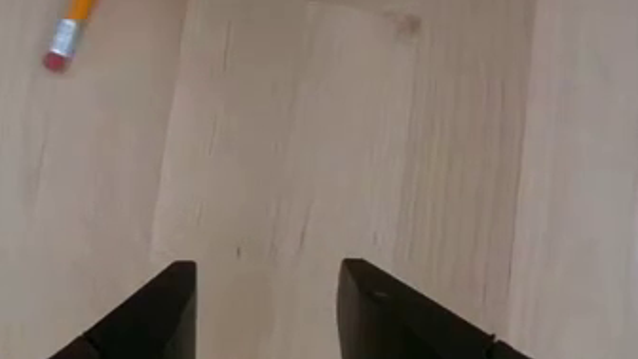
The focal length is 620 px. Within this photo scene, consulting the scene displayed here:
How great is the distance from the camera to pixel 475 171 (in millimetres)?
255

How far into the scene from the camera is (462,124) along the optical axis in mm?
256

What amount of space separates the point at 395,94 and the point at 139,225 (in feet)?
0.371

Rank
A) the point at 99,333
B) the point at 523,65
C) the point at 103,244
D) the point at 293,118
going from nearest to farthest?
the point at 99,333
the point at 103,244
the point at 293,118
the point at 523,65

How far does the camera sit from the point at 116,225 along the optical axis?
0.736 feet

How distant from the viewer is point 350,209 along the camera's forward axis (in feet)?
0.797

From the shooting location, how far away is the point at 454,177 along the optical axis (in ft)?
0.829

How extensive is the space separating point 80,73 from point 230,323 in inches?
4.44

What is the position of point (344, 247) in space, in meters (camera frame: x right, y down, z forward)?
(0.009, 0.026, 0.241)

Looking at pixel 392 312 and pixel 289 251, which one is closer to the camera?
pixel 392 312

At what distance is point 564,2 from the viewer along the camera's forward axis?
0.892ft

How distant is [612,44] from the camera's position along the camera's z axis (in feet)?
0.897

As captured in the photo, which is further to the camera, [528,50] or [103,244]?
[528,50]

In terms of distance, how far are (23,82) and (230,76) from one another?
0.081 meters

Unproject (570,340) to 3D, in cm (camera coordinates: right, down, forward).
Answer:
(9.4, 6.2, 25.3)

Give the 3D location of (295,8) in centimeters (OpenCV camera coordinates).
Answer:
(-1.0, -6.9, 24.9)

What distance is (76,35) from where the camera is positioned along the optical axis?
0.230 metres

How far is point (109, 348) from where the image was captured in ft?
0.224

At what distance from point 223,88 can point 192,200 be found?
1.80 inches

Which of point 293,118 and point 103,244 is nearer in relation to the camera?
point 103,244

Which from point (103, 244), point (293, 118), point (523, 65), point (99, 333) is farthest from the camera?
point (523, 65)

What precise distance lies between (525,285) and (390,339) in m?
0.184

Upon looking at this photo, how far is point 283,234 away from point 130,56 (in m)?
0.092
